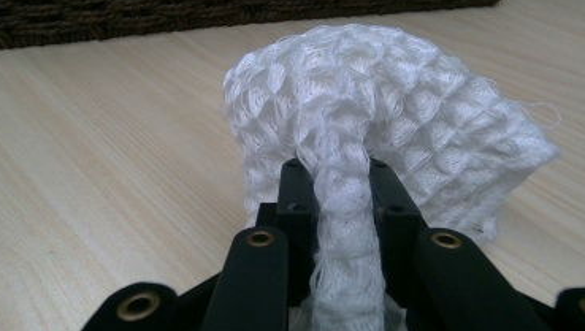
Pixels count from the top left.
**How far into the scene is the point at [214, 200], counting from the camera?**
That's 6.6 inches.

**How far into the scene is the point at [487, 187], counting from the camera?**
That's 4.7 inches.

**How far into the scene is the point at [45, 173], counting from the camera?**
That's 6.9 inches.

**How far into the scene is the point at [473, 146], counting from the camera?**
That's 4.4 inches.

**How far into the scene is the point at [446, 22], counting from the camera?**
That's 9.6 inches.

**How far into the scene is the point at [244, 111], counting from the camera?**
That's 4.8 inches.

